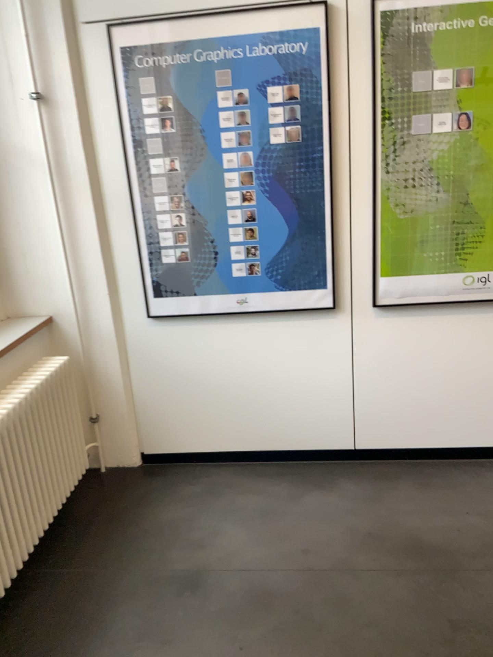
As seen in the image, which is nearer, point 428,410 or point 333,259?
point 333,259

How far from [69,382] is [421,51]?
209cm

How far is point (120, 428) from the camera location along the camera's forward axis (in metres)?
2.90

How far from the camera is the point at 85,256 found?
262cm

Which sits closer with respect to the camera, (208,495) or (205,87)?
(205,87)

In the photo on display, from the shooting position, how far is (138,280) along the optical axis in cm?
266

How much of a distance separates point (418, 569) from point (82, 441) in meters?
1.64

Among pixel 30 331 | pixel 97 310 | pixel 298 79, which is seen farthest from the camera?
pixel 97 310

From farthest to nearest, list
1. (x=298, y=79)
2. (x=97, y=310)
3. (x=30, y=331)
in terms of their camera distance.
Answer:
(x=97, y=310), (x=30, y=331), (x=298, y=79)

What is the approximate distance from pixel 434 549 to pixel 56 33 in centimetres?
265

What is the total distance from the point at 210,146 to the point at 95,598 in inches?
74.8

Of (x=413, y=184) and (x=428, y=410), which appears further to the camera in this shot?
(x=428, y=410)

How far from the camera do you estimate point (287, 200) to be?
2471mm

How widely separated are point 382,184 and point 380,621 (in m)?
1.72

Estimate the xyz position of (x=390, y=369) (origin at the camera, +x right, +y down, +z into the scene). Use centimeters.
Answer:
(71, 24, 269)

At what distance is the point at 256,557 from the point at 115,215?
1.63 m

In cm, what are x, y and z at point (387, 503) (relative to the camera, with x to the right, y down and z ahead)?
(65, 83, 252)

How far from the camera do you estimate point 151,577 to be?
2178 mm

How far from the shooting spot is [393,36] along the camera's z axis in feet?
7.32

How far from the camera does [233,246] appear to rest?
2.55 meters

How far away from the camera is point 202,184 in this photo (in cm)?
248

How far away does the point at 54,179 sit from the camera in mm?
2520

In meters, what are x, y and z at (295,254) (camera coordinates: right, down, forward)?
(0.23, -0.31, 2.55)
